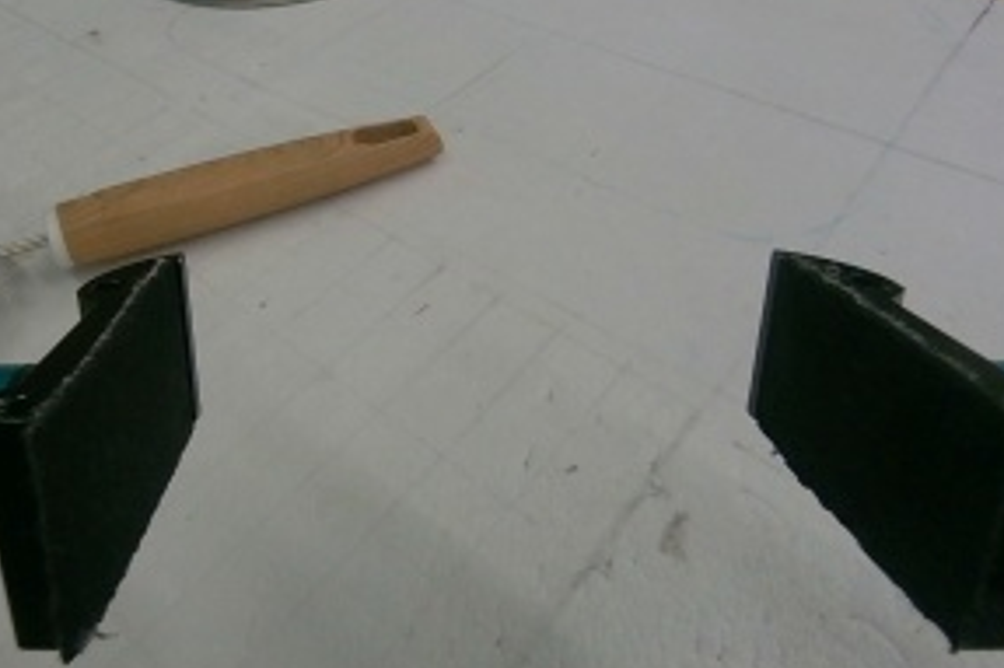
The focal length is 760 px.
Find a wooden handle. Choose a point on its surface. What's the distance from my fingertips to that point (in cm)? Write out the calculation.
Where the fingertips would meet: at (454, 312), depth ≈ 11.2 cm
Wooden handle: at (141, 215), depth ≈ 21.7 cm
Ahead = object depth − fingertip depth = 21.7 − 11.2 = 10.5 cm
Right of the fingertips ≈ -8.1 cm
Down from the fingertips ≈ -2.2 cm
Straight-line distance = √(ahead² + right² + down²) = √(10.5² + (-8.1)² + (-2.2)²) = 13.4 cm
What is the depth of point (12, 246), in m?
0.23
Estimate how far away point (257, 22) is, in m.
0.33
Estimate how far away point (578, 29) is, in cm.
30.7
